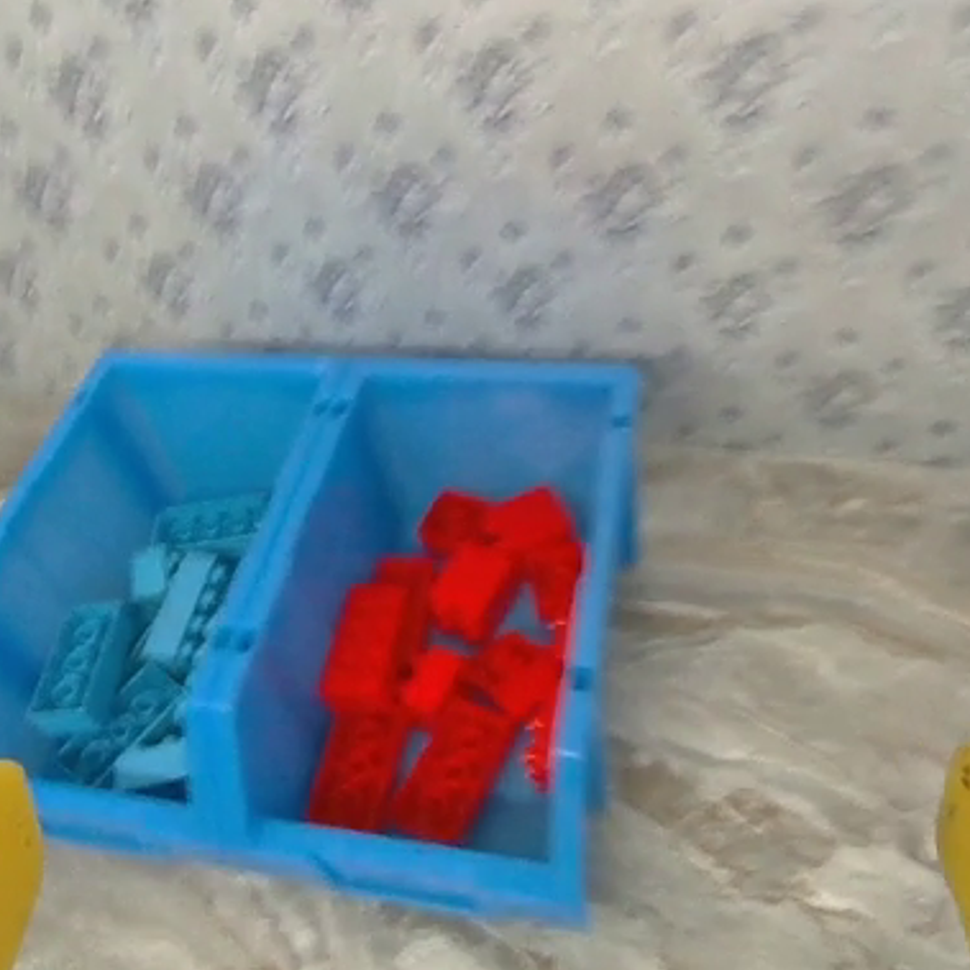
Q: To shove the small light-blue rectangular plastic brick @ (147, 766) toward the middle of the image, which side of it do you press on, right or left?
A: Left.
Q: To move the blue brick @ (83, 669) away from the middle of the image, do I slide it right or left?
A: Left.
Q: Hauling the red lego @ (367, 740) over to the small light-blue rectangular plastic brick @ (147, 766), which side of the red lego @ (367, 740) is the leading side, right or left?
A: Left.
